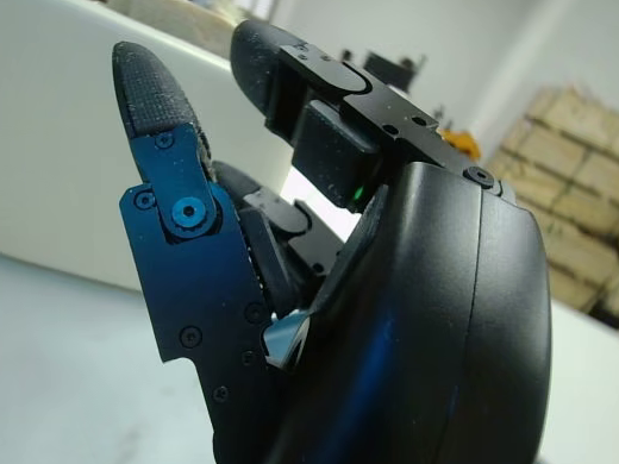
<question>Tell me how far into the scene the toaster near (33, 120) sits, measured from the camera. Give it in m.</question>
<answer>Close to 0.195 m.</answer>
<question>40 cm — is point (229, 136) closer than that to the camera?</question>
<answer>Yes.</answer>
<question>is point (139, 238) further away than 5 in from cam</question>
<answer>No.</answer>
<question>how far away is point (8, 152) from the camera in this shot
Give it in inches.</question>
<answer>That's 7.9 in.</answer>
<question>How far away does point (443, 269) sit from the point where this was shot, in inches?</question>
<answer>That's 2.3 in.</answer>
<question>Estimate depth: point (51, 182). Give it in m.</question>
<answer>It's 0.211 m away.</answer>
